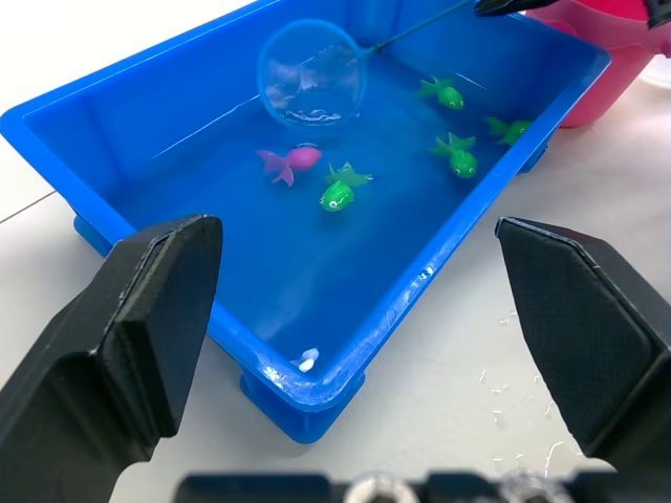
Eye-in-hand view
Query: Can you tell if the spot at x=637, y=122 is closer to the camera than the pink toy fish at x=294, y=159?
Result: No.
